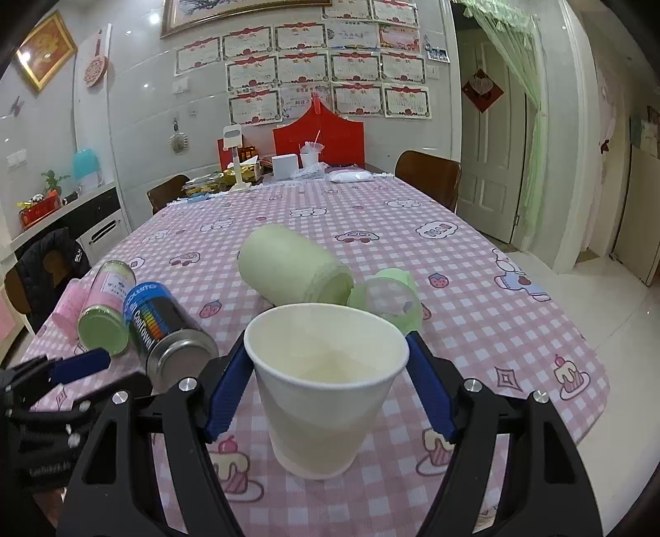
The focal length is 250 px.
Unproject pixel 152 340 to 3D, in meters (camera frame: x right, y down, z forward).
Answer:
(-0.124, 0.050, 0.144)

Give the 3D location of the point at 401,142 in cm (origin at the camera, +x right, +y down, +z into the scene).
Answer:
(40.5, -70.6, 125.7)

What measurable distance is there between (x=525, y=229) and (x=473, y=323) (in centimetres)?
211.8

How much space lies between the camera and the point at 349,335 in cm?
13.7

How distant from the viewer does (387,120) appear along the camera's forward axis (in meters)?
1.185

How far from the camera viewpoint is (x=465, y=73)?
1510mm

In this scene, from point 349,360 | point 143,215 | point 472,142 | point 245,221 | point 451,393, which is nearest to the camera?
point 451,393

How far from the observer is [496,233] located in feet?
6.379

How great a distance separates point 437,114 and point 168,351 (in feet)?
5.173

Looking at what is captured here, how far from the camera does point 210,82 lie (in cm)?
96.3

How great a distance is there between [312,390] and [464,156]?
8.209 ft

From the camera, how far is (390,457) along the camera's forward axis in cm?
12.9

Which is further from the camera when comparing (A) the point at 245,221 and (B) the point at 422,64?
(B) the point at 422,64

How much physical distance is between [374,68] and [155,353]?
1473 millimetres

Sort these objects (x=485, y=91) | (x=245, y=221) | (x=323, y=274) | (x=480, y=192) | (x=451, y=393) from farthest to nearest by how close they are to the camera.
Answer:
1. (x=480, y=192)
2. (x=485, y=91)
3. (x=245, y=221)
4. (x=323, y=274)
5. (x=451, y=393)

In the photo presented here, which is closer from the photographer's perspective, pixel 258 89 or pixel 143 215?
pixel 258 89

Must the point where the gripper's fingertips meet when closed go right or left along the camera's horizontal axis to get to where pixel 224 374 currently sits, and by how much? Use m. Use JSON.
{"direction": "left", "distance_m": 0.038}

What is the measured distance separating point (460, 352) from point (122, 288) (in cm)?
37.1

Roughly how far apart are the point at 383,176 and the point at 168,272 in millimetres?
723

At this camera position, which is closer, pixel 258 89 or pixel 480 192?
pixel 258 89

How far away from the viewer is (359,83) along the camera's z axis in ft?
3.503

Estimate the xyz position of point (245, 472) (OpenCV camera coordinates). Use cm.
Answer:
(-5.5, 13.3, 12.2)

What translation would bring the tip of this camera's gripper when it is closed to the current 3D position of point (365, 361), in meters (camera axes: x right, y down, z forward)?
(0.019, 0.012, 0.001)

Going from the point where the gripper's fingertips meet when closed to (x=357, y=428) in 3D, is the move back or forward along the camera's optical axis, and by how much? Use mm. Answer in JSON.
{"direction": "back", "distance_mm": 31}

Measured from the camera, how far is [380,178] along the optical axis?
0.788 metres

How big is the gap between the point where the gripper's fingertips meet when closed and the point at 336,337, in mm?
11

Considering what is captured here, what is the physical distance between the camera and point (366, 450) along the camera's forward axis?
0.136 meters
